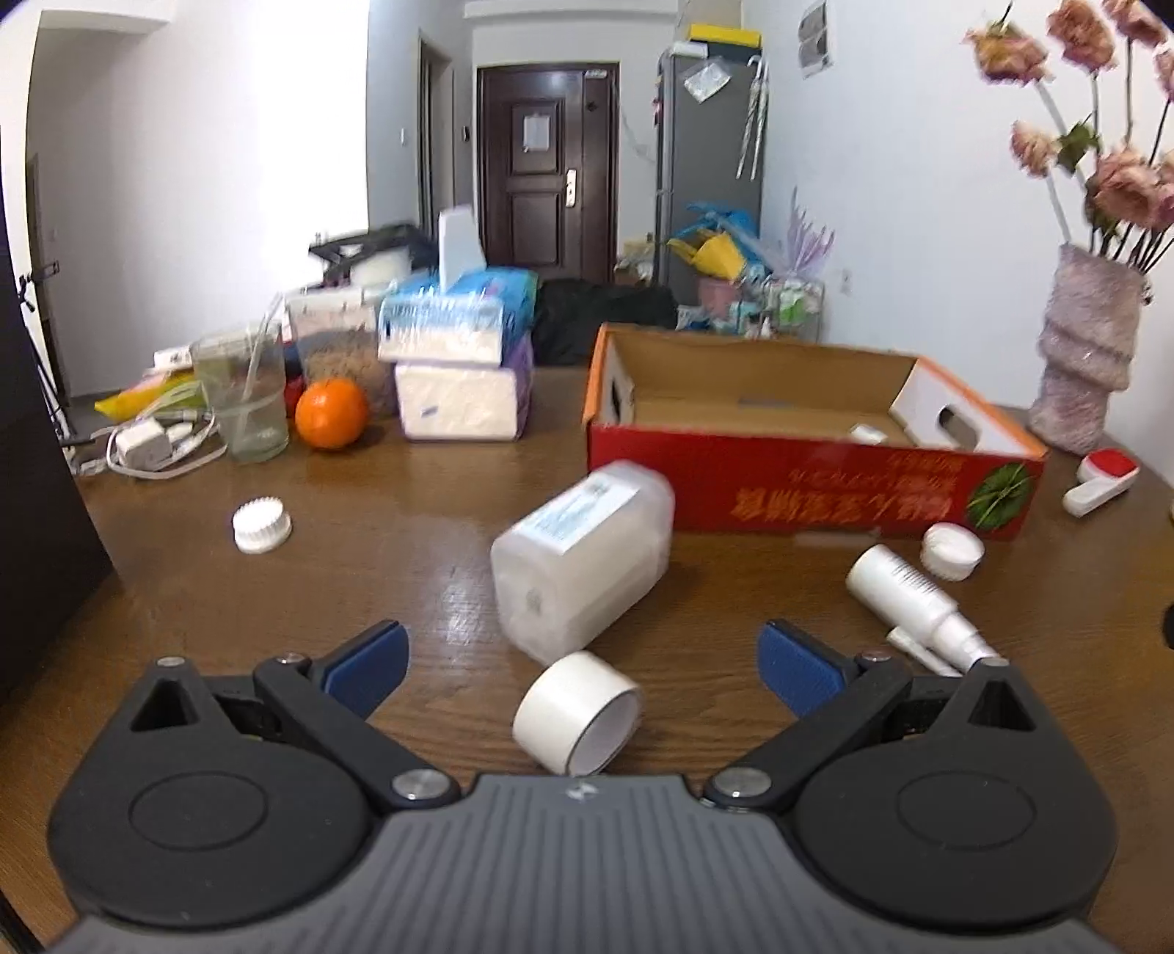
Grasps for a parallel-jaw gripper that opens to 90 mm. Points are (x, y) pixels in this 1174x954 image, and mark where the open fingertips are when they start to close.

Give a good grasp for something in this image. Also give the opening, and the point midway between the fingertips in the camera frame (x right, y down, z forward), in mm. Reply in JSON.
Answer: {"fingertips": [[223, 546], [304, 516]], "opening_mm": 62, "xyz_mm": [-217, 28, 326]}

